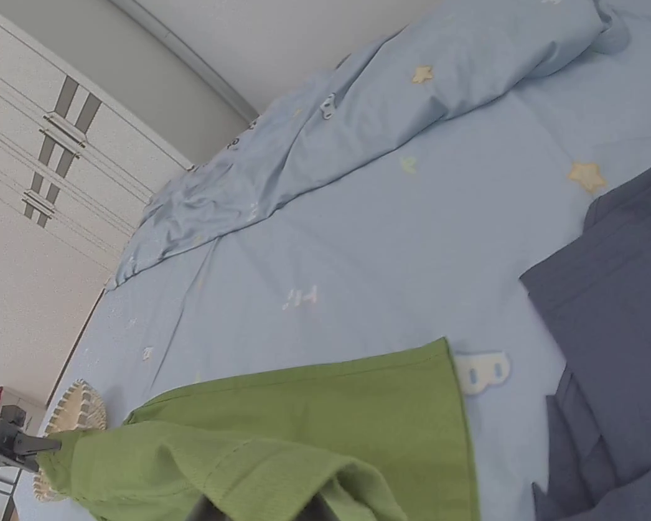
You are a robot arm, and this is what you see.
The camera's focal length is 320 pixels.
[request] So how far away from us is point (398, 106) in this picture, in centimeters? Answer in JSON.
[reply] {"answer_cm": 46.0}
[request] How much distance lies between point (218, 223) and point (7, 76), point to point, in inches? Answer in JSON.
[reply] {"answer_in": 52.3}
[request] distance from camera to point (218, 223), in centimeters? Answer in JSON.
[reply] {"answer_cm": 68.8}
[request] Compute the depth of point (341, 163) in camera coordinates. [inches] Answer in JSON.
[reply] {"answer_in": 20.2}
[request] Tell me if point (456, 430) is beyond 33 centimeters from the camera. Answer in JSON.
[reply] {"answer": false}
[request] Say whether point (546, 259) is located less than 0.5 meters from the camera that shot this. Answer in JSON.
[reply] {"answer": true}
